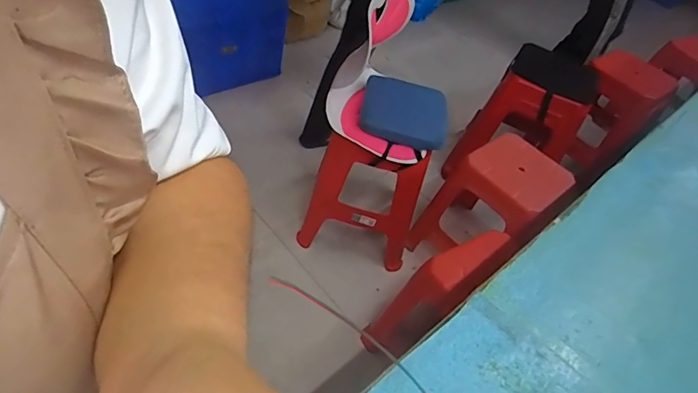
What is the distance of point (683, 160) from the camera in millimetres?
932

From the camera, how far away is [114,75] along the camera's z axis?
16.4 centimetres

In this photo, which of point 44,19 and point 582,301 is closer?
point 44,19

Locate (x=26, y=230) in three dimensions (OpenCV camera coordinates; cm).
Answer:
(-11.3, 1.2, 15.5)

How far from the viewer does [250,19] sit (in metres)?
2.173

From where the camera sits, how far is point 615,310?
2.237ft

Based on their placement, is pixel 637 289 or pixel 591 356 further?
pixel 637 289

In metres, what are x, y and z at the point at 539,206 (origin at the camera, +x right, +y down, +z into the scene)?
(0.506, 0.025, 1.233)

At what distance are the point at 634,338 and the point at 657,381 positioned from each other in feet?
0.192

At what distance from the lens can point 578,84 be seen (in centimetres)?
166.7

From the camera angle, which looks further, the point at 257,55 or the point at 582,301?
the point at 257,55

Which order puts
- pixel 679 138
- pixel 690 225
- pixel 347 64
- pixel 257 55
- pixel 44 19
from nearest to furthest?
pixel 44 19 < pixel 690 225 < pixel 679 138 < pixel 347 64 < pixel 257 55

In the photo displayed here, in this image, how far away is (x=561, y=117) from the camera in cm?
151.3

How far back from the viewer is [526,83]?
1549 millimetres

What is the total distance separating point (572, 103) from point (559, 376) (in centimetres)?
112.8

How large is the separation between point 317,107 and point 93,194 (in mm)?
1744

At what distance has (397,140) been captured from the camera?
1.244 metres

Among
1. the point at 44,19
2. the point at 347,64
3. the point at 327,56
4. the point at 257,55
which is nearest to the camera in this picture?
the point at 44,19

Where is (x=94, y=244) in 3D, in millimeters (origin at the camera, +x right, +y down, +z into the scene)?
(-109, 20, 191)

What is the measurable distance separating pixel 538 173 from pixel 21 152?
1.356m

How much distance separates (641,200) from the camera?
0.845 m

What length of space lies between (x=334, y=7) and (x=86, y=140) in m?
2.616
